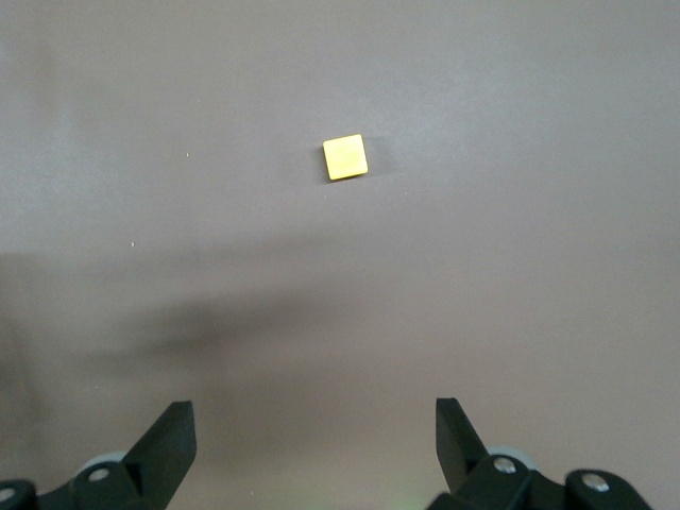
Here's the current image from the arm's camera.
What lateral offset do the fingertips have to make up to be aligned with the small yellow cube block?
right 1.8 cm
Depth estimate for the small yellow cube block, please.
about 52.8 cm
